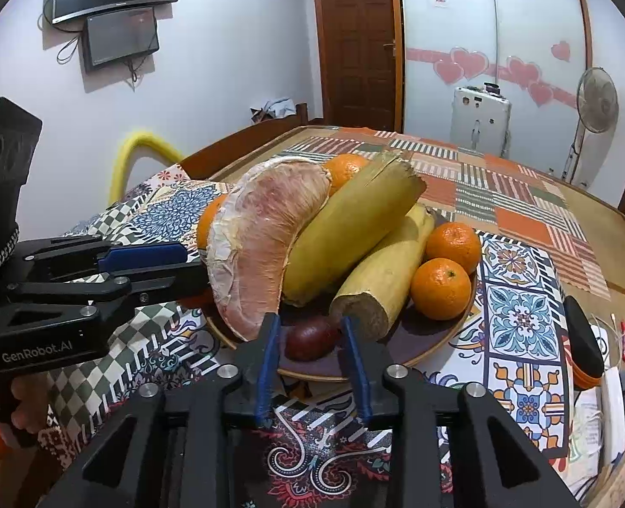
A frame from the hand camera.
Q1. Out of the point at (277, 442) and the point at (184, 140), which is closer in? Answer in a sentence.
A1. The point at (277, 442) sits closer.

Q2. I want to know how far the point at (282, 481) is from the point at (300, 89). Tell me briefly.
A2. Straight line: 281.2cm.

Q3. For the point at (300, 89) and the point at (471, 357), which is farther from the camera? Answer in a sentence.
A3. It would be the point at (300, 89).

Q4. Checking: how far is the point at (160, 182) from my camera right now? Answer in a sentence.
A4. It's about 64.3cm away.

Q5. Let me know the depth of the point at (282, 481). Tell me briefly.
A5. Maybe 8.8cm.

